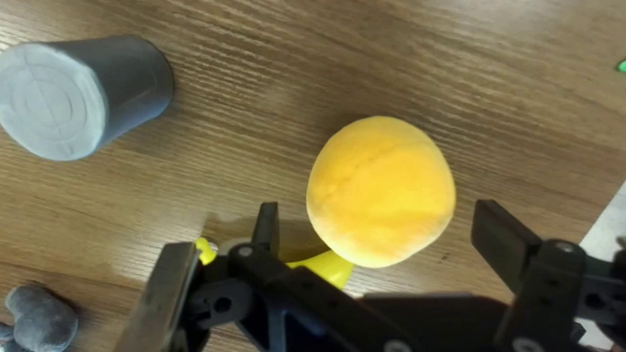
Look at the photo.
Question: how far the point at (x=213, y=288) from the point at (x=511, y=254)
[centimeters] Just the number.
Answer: 10.5

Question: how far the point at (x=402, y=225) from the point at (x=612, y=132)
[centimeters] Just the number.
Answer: 12.8

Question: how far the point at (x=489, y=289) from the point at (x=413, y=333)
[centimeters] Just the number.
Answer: 17.2

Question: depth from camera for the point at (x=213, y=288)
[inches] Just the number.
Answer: 4.4

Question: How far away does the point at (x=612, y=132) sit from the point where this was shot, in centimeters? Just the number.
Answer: 18.5

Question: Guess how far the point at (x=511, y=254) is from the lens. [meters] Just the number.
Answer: 0.131

